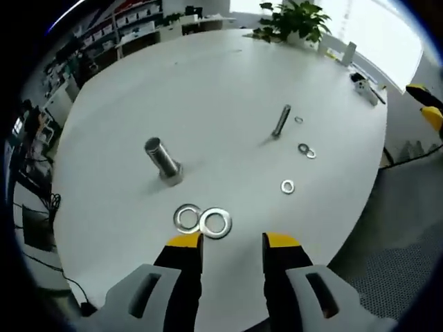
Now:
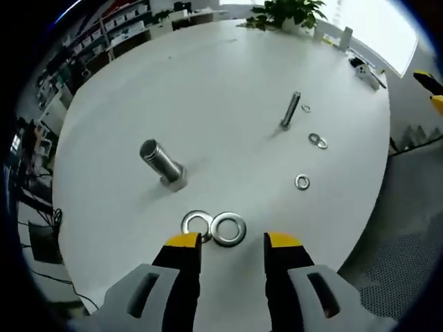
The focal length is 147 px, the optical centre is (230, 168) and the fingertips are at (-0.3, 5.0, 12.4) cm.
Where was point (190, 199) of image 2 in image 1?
[185, 194]
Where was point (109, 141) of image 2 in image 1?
[113, 135]
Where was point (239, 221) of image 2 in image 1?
[226, 216]
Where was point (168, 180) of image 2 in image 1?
[166, 175]
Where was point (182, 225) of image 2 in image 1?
[174, 217]
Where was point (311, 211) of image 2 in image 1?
[295, 215]
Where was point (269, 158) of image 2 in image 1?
[259, 163]
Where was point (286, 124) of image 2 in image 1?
[277, 134]
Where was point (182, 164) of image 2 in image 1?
[180, 163]
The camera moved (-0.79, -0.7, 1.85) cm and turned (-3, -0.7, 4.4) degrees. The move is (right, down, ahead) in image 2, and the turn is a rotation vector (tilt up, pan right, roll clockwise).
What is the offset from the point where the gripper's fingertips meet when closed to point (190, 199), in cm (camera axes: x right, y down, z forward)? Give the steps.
Match in image 1: (185, 194)
Lens distortion: too large to triangulate
Depth by eye ~ 15.5 cm
Right of the camera ~ -4.4 cm
Down from the camera ~ 3.4 cm
From the fingertips = (right, down, depth) - fingertips = (-4.4, 3.4, 15.5) - (-0.3, 5.0, 12.4) = (-4.1, -1.6, 3.1) cm
Between the fingers? no
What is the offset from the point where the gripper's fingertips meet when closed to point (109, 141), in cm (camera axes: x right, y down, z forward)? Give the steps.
Match in image 1: (113, 135)
Lens distortion: too large to triangulate
Depth by eye ~ 19.4 cm
Right of the camera ~ -22.0 cm
Down from the camera ~ -4.9 cm
From the fingertips = (right, down, depth) - fingertips = (-22.0, -4.9, 19.4) - (-0.3, 5.0, 12.4) = (-21.7, -9.9, 7.0) cm
Between the fingers? no
